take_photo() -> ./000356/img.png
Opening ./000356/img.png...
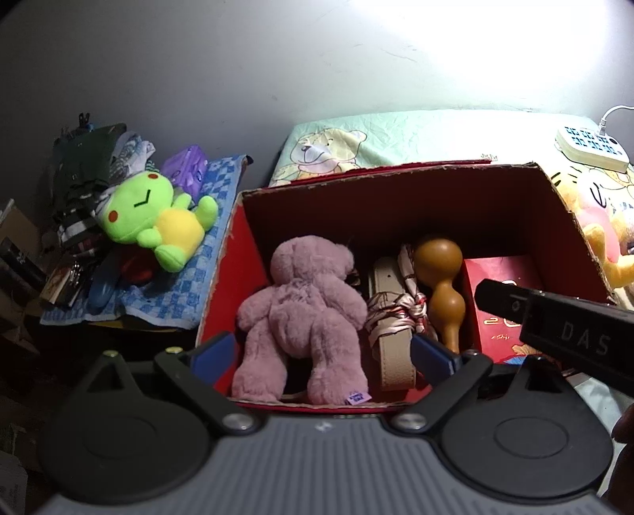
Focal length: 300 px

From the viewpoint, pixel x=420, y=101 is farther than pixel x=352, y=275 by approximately 24.4 centimetres.
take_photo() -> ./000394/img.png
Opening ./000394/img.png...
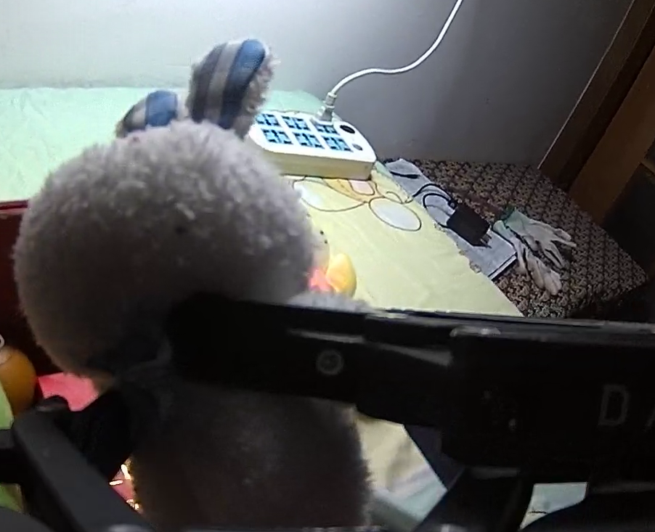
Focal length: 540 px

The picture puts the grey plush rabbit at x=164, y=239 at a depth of 10.6 centimetres.
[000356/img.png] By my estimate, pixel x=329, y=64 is 50.5 centimetres from the camera.
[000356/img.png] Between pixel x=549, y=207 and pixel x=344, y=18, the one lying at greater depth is pixel x=344, y=18.
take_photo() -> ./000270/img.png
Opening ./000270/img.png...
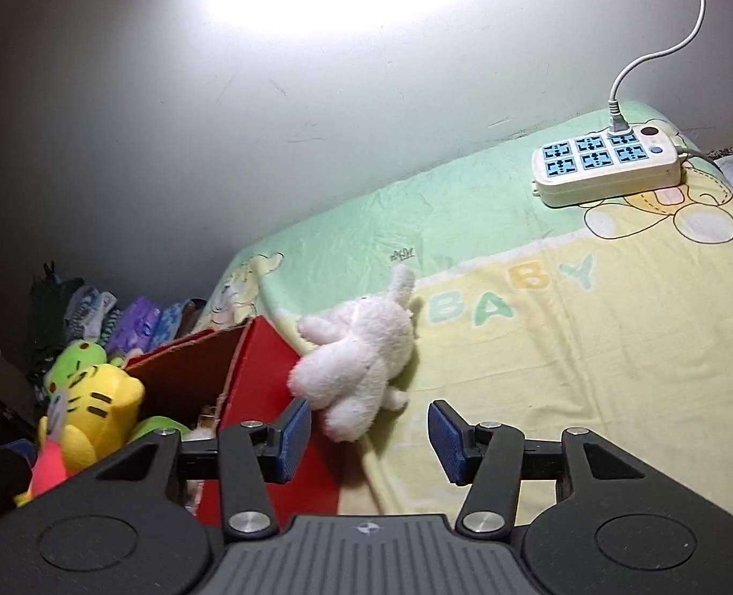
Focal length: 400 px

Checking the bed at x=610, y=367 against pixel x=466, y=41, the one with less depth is the bed at x=610, y=367.
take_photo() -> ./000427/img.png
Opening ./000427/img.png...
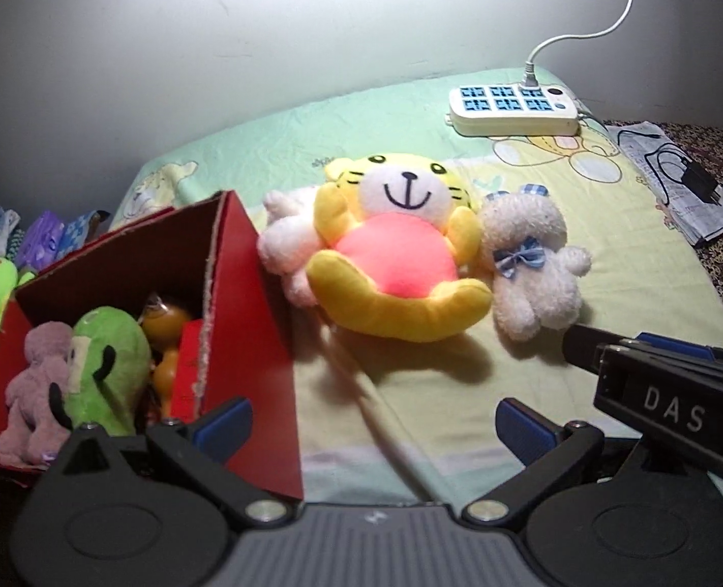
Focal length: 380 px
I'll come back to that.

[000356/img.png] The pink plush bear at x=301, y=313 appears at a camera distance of 21.3 centimetres.
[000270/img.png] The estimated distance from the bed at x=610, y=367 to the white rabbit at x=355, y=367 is 18.6 centimetres.
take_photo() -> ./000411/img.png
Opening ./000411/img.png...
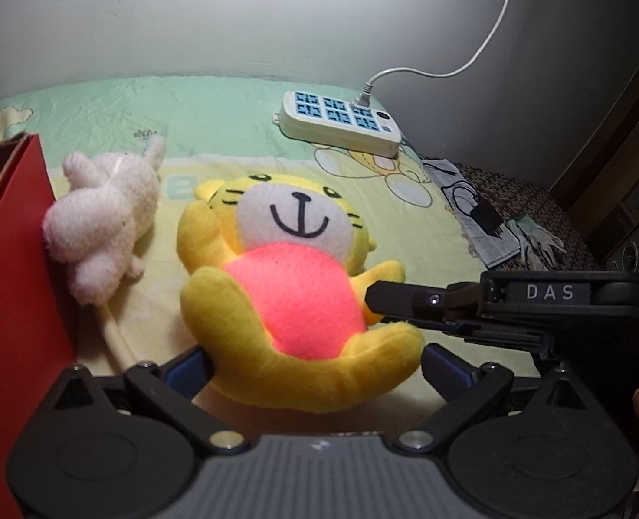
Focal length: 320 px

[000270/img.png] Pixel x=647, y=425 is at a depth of 20.2 centimetres.
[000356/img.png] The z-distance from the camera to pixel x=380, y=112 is 57.9 centimetres.
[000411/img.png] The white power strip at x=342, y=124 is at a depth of 39.7 centimetres.
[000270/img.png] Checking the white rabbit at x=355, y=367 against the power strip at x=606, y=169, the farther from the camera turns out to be the power strip.
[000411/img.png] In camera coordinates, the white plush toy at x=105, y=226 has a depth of 16.3 centimetres.
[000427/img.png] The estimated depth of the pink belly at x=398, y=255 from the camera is 26.3 centimetres.
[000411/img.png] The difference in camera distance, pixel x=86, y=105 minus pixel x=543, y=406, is 28.1 centimetres.
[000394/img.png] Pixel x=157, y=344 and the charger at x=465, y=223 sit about 84.7 centimetres from each other.
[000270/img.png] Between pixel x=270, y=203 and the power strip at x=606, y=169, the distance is 54.1 centimetres.
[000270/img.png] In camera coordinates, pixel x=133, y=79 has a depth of 52.6 centimetres.
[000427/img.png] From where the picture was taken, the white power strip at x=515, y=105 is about 41.3 centimetres away.
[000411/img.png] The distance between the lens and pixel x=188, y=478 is 4.5 centimetres.
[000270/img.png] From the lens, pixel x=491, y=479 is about 6.9 centimetres away.
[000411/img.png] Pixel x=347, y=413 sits 20.9 centimetres from the camera.
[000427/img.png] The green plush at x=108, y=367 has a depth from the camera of 21.2 centimetres.
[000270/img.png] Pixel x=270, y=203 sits 68.4 centimetres from the camera.
